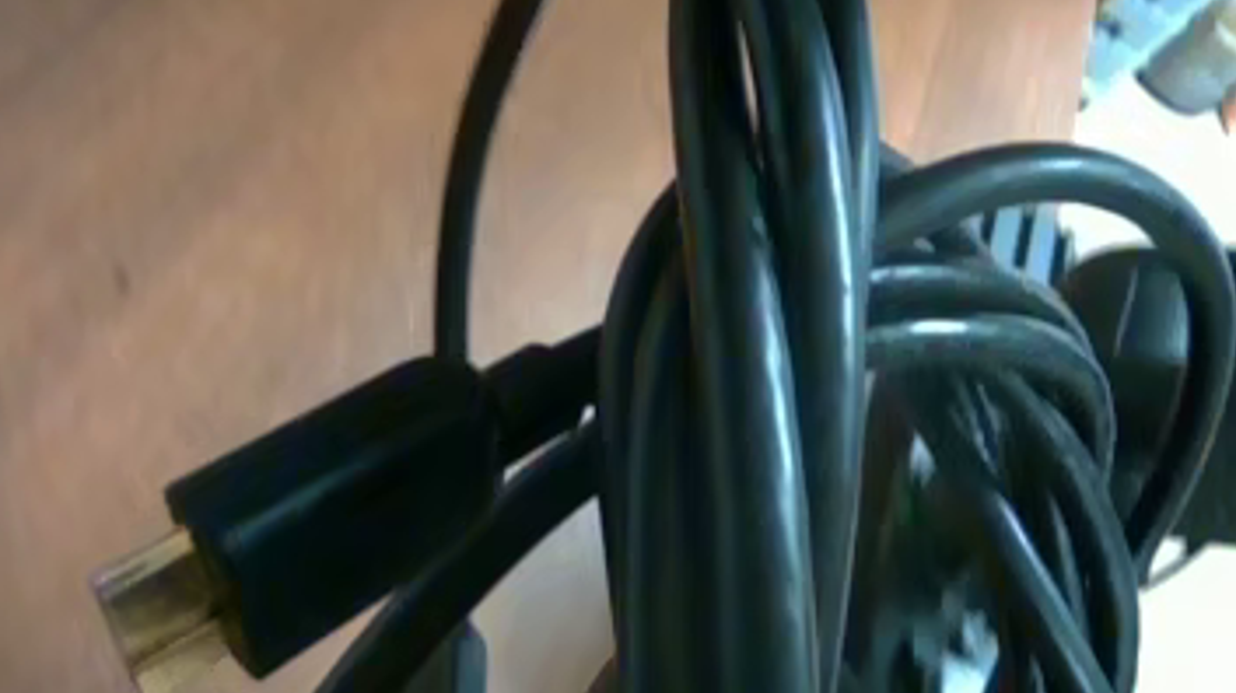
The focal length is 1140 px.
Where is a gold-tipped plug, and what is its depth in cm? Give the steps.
Position in the image: (152, 589)
Opposite edges: (134, 555), (196, 677)
Apparent size = sqrt((196 - 134)^2 + (677 - 555)^2) = 137 px
Actual size: about 1.3 cm
Depth = focal length * actual size / apparent size = 1140 * 1.3 / 137 = 10.8 cm
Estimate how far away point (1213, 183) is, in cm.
237.2
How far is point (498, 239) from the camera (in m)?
0.43
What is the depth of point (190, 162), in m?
0.39
